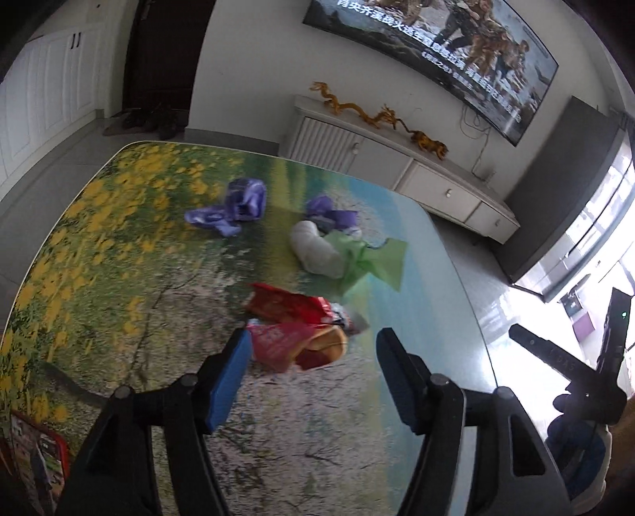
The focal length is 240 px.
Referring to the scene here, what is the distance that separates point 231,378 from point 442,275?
0.335 metres

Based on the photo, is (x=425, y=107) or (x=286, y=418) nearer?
(x=286, y=418)

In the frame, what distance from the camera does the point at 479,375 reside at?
0.233 metres

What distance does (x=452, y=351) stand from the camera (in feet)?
0.800

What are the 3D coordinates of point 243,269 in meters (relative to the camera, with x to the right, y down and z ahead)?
(-0.067, 0.002, 0.223)

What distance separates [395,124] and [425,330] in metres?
1.233

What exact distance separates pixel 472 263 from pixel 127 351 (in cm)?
175.5

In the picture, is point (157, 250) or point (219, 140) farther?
point (219, 140)

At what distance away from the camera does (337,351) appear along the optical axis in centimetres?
16.7

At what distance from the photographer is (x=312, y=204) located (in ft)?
0.933

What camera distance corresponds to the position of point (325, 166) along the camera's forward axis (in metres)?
1.110

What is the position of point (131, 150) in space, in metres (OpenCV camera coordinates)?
(-0.301, -0.193, 0.282)

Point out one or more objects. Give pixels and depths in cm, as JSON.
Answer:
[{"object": "red snack wrappers", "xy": [293, 330], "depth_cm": 16.3}, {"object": "table", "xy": [119, 278], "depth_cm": 16.9}]

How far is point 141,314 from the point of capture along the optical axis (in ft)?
0.526

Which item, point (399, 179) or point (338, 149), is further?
point (399, 179)

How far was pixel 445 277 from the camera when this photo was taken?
1.084 feet

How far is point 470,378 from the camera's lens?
0.745 ft

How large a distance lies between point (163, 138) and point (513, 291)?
2731 millimetres
